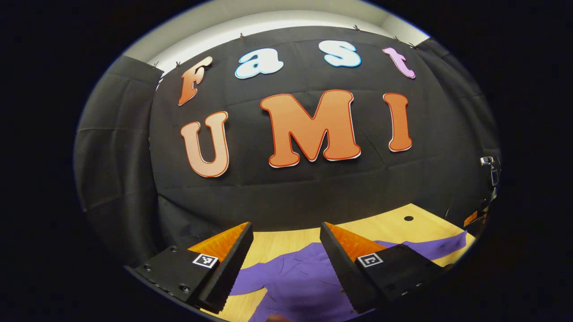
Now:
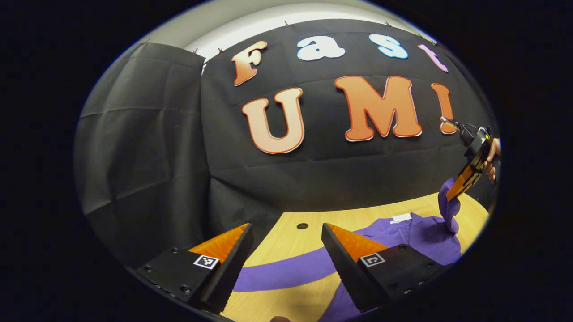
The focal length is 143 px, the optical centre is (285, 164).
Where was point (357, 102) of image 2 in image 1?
[282, 124]
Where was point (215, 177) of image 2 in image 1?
[161, 194]
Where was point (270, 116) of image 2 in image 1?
[201, 140]
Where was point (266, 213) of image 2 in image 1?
[210, 230]
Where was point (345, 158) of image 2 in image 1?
[270, 183]
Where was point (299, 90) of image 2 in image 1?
[225, 114]
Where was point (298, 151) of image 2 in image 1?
[226, 176]
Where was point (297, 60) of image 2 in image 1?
[233, 78]
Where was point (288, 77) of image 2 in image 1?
[221, 98]
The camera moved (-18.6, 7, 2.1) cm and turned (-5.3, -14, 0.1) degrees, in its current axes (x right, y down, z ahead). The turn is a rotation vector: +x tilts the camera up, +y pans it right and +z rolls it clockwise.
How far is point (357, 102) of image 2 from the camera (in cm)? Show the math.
In image 1: (282, 124)
Lens distortion: too large to triangulate
Estimated depth ≈ 51.2 cm
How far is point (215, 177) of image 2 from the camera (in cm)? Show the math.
In image 1: (161, 194)
Lens distortion: too large to triangulate
Estimated depth ≈ 86.5 cm
